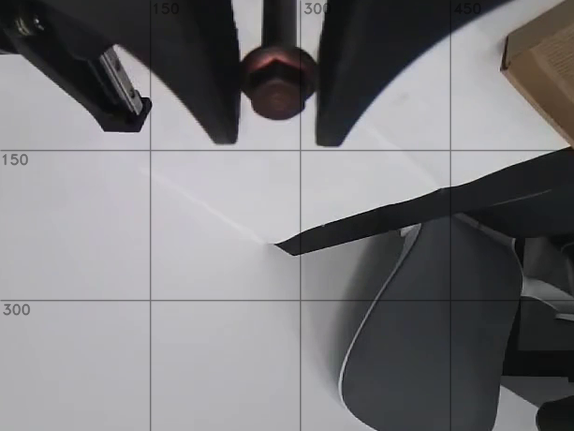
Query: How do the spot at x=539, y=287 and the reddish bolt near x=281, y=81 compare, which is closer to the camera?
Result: The reddish bolt near x=281, y=81.
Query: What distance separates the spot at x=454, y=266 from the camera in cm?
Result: 101.1 centimeters.
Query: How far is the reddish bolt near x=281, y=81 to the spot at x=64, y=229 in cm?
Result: 66.1 centimeters.
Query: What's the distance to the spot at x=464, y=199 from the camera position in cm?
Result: 63.5 centimeters.
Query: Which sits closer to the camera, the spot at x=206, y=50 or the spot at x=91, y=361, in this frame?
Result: The spot at x=206, y=50.
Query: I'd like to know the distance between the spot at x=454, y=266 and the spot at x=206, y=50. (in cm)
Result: 101.5 centimeters.
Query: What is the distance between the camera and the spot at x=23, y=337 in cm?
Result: 60.6 centimeters.
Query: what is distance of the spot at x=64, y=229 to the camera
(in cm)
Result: 67.9 centimeters.
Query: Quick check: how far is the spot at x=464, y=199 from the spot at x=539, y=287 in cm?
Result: 70.9 centimeters.
